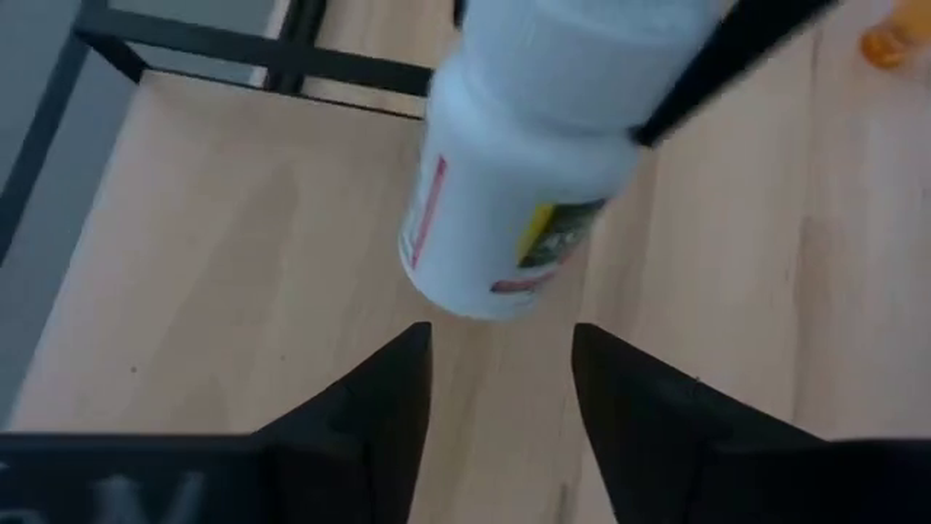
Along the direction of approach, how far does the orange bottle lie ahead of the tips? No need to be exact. 30 cm
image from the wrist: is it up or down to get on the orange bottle up
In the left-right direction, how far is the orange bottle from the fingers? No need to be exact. right by 31 cm
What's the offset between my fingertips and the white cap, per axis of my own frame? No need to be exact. right by 1 cm, then up by 6 cm, then back by 2 cm
